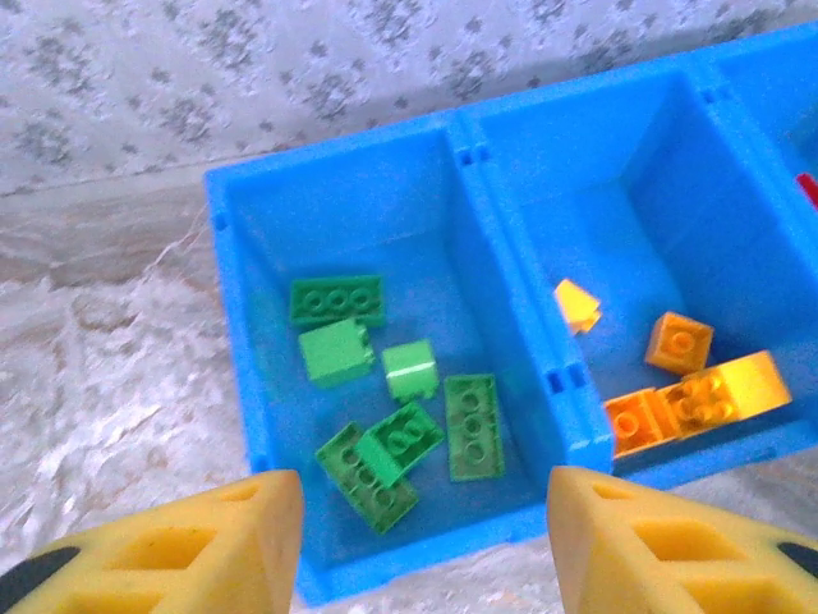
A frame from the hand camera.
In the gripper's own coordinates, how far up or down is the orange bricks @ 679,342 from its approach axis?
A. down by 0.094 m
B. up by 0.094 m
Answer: A
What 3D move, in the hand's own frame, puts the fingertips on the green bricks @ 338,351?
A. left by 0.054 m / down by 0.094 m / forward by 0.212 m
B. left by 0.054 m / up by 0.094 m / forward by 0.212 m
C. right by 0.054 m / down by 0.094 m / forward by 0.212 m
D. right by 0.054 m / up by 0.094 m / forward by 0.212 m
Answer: A
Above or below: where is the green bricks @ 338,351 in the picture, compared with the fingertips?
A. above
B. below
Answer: A
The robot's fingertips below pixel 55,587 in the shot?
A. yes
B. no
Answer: B
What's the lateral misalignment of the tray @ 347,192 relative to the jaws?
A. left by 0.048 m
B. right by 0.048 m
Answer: A
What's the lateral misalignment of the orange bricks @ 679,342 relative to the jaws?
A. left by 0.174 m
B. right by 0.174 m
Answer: B
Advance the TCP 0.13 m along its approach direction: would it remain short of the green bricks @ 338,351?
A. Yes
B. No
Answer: A
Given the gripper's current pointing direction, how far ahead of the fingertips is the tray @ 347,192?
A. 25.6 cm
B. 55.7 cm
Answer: A
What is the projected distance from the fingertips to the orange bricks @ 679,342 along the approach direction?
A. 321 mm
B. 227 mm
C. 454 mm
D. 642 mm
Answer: B
